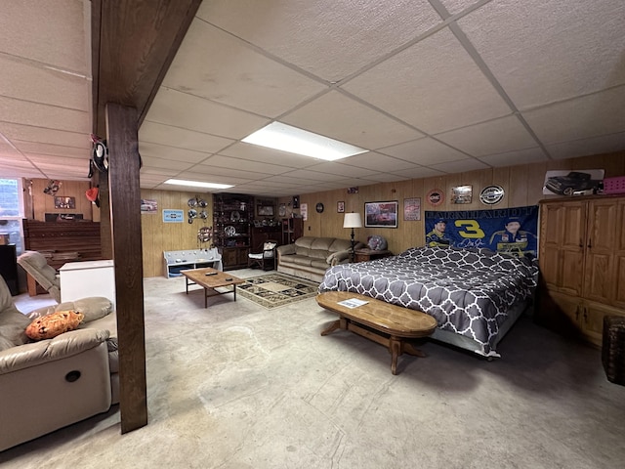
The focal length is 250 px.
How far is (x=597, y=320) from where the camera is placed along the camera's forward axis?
2756 mm

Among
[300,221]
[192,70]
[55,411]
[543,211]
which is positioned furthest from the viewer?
[300,221]

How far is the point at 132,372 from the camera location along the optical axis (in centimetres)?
169

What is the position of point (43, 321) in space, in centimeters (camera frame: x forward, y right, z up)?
(185, -198, -64)

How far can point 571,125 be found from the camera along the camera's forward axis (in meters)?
2.15

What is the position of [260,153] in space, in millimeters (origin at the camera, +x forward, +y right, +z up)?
(3012, -628, 969)

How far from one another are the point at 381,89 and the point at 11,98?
2.39 metres

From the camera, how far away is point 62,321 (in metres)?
1.89

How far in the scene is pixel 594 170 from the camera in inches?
123

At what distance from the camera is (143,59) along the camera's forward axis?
45.6 inches

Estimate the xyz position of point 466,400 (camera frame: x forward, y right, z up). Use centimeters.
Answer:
(200, 123, -132)

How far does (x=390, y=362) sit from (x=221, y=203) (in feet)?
20.4

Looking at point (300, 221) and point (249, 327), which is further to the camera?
point (300, 221)

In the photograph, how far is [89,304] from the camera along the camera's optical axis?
2531 mm

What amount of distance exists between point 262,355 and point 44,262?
122 inches

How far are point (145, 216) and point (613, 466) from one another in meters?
7.94

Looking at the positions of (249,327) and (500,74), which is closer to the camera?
(500,74)

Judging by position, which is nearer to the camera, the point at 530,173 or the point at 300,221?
the point at 530,173

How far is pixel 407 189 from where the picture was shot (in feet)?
16.4

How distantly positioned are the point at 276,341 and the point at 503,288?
2.60m

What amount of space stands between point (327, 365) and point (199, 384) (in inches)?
46.0

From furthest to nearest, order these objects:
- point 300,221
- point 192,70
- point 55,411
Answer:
point 300,221 > point 55,411 > point 192,70

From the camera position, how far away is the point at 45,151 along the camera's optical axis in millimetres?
2943
